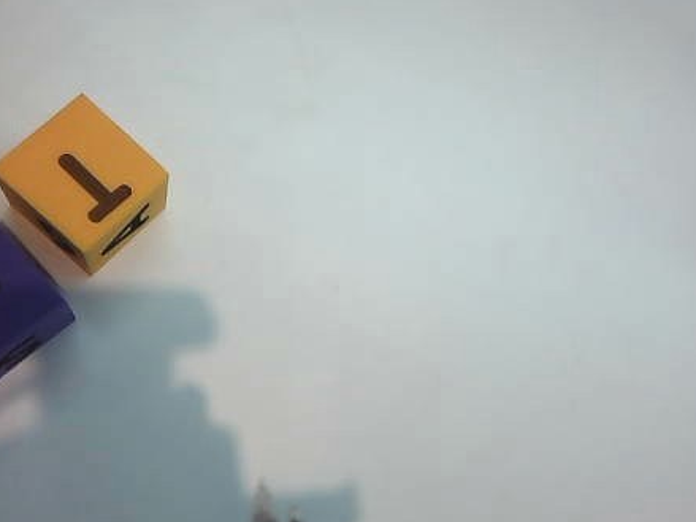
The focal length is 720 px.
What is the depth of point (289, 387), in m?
0.358
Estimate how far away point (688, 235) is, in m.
0.447
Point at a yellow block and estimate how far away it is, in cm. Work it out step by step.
Position in the image: (80, 176)
Edges: (32, 134), (136, 233)
Size in pixels = sqrt((136 - 32)^2 + (233 - 134)^2) = 144 px
Real size ≈ 6.1 cm
Depth = focal length * real size / size in pixels = 720 * 6.1 / 144 = 30.5 cm
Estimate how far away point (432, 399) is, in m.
0.377
